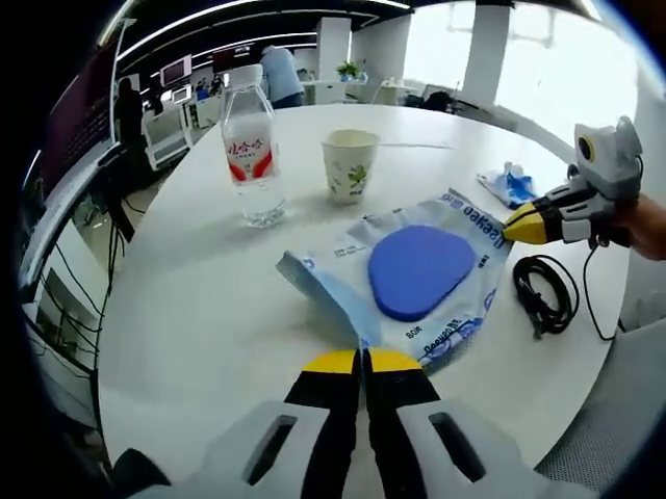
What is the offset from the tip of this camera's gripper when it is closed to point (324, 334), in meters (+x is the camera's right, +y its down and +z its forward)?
(-0.020, 0.010, 0.038)

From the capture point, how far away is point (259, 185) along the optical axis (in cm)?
19.8

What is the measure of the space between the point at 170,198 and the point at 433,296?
43.7cm

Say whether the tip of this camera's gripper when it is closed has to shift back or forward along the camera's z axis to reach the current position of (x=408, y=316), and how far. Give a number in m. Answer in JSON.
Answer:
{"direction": "forward", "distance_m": 0.018}

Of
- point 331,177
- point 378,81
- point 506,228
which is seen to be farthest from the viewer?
point 378,81

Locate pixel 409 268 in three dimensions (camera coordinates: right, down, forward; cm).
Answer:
(4.4, 1.0, 16.9)

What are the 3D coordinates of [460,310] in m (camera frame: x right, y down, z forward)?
(0.081, 0.041, 0.150)

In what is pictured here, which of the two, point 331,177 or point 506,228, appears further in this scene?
point 331,177

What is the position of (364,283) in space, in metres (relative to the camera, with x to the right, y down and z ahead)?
(0.008, 0.020, 0.161)

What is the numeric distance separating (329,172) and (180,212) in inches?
9.50

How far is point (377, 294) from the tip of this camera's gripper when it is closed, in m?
0.041

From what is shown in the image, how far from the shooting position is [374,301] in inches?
5.99

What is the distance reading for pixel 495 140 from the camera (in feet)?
2.321

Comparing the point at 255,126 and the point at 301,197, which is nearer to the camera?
the point at 255,126

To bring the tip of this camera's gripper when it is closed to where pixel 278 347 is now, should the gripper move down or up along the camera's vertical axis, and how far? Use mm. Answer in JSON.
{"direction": "down", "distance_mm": 19}

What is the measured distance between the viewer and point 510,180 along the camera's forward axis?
33.3 cm

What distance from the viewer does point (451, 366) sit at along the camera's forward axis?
0.479ft

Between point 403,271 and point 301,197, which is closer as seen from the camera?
point 403,271

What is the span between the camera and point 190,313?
0.159 meters

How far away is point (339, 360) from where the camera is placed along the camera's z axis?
3.87 inches

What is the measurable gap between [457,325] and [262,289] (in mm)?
163

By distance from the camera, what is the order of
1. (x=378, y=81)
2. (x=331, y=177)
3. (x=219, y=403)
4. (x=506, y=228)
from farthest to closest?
1. (x=378, y=81)
2. (x=331, y=177)
3. (x=506, y=228)
4. (x=219, y=403)

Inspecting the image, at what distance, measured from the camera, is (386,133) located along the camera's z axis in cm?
51.0

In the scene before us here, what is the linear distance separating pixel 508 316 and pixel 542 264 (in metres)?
0.118

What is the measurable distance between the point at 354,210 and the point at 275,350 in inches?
7.30

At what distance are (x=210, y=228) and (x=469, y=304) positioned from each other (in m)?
0.294

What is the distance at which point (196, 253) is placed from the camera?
20.7cm
